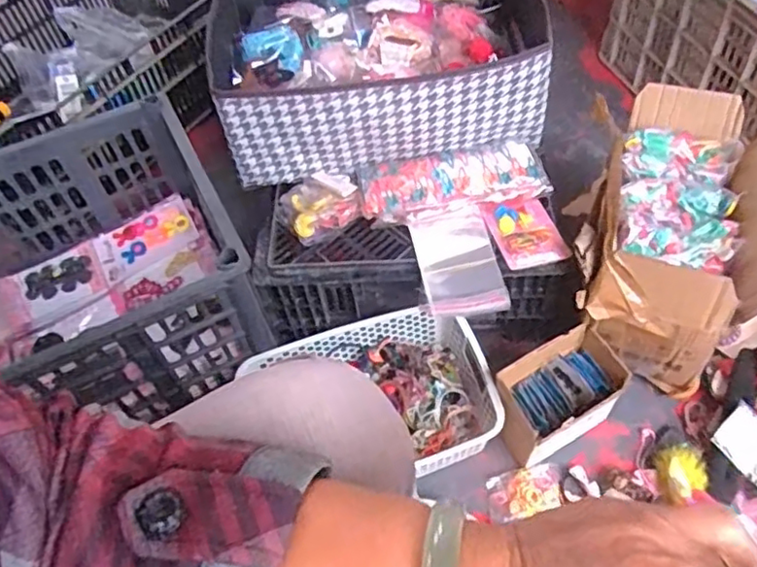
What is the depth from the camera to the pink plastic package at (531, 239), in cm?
77.0
